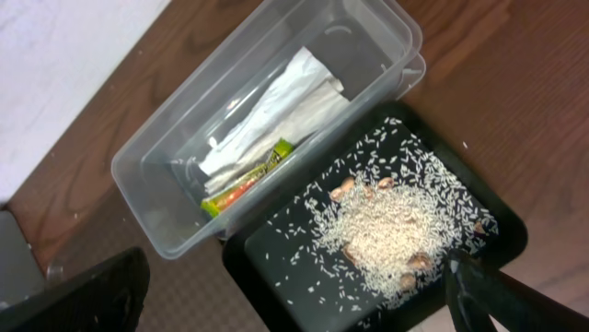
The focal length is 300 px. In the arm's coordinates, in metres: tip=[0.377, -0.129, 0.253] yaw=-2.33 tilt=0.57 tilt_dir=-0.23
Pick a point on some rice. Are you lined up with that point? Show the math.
Rice: at (390, 234)
Spot straight below the gripper: (362, 208)
Error right in the image ≈ 0.030 m
Error up in the image ≈ -0.027 m
Image right, in the arm's axes = (cos(yaw), sin(yaw)) = (cos(-2.33), sin(-2.33)) = (-0.688, -0.725)
Image up, in the arm's axes = (-sin(yaw), cos(yaw)) = (0.725, -0.688)
Move = error right × image right + error up × image up = 0.030 × (-0.688, -0.725) + (-0.027) × (0.725, -0.688) = (-0.040, -0.003) m
New position = tip + move = (0.377, -0.129) + (-0.040, -0.003) = (0.337, -0.132) m
Length of the move = √((-0.040)² + (-0.003)²) = 0.040 m
Lined up (within 0.02 m)? 0.040 ≥ 0.02, so no
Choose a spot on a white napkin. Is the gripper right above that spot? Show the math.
White napkin: at (277, 101)
Spot straight below the gripper: (362, 208)
Error right in the image ≈ -0.097 m
Error up in the image ≈ 0.126 m
Image right, in the arm's axes = (cos(yaw), sin(yaw)) = (cos(-2.33), sin(-2.33)) = (-0.688, -0.725)
Image up, in the arm's axes = (-sin(yaw), cos(yaw)) = (0.725, -0.688)
Move = error right × image right + error up × image up = -0.097 × (-0.688, -0.725) + 0.126 × (0.725, -0.688) = (0.158, -0.016) m
New position = tip + move = (0.377, -0.129) + (0.158, -0.016) = (0.535, -0.145) m
Length of the move = √(0.158² + (-0.016)²) = 0.159 m
Lined up (within 0.02 m)? 0.159 ≥ 0.02, so no
